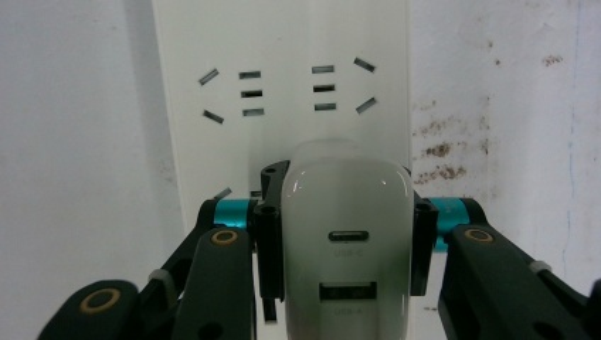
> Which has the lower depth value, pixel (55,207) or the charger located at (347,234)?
charger located at (347,234)
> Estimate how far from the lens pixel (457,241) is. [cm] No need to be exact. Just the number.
7
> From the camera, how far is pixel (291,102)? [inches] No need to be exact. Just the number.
4
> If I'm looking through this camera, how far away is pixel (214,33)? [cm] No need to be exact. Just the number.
10
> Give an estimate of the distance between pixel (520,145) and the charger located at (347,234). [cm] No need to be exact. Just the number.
11
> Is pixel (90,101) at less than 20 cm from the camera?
yes
